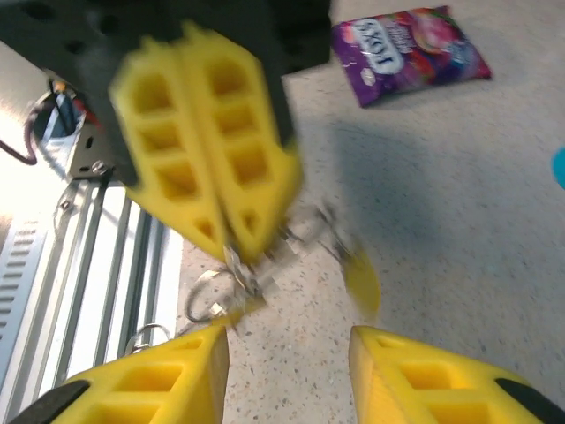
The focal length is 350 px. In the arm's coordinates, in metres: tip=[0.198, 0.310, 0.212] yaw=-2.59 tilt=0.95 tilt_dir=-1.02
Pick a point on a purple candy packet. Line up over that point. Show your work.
Purple candy packet: at (407, 50)
Going straight down, the gripper lands at: (288, 381)
Offset right in the picture: about 0.141 m
Offset up in the picture: about 0.346 m
Picture right, in the arm's axes = (cos(yaw), sin(yaw)) = (cos(-2.59), sin(-2.59)) = (-0.852, -0.524)
Picture up, in the arm's axes = (-sin(yaw), cos(yaw)) = (0.524, -0.852)
Move = offset right * picture right + offset up * picture up = 0.141 * (-0.852, -0.524) + 0.346 * (0.524, -0.852) = (0.061, -0.369) m
Target = tip + move = (0.198, 0.310) + (0.061, -0.369) = (0.259, -0.059) m
Length of the move = sqrt(0.061^2 + (-0.369)^2) = 0.374 m
Lined up already (within 0.02 m)? 0.374 >= 0.02, so no
